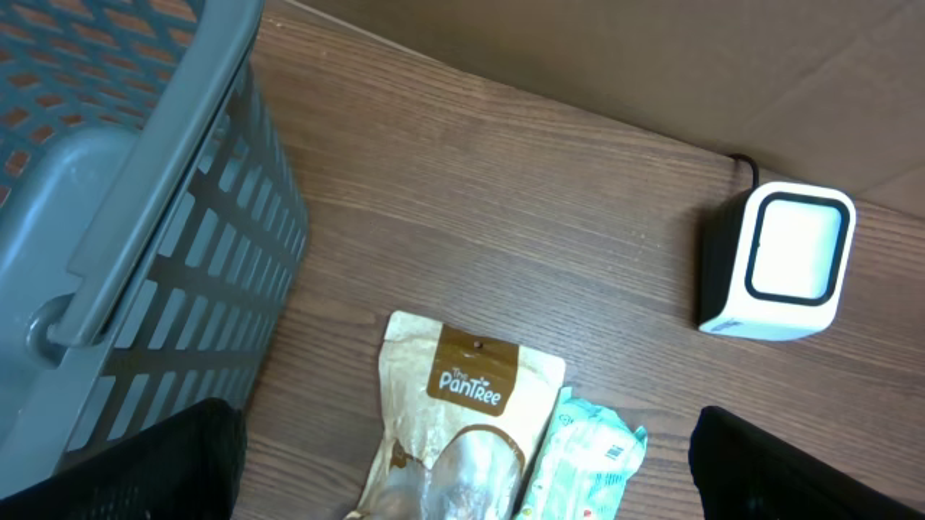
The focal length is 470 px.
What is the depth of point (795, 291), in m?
0.37
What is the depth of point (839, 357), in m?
0.42
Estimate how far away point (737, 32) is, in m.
0.33
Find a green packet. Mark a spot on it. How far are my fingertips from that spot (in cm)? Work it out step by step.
Where the fingertips would meet: at (459, 427), depth ≈ 9.5 cm
Green packet: at (593, 452), depth ≈ 37.3 cm
Forward = object depth − fingertip depth = 37.3 − 9.5 = 27.8 cm
Right of the fingertips ≈ 10.4 cm
Down from the fingertips ≈ 11.9 cm
Total distance = √(forward² + right² + down²) = √(27.8² + 10.4² + 11.9²) = 32.0 cm
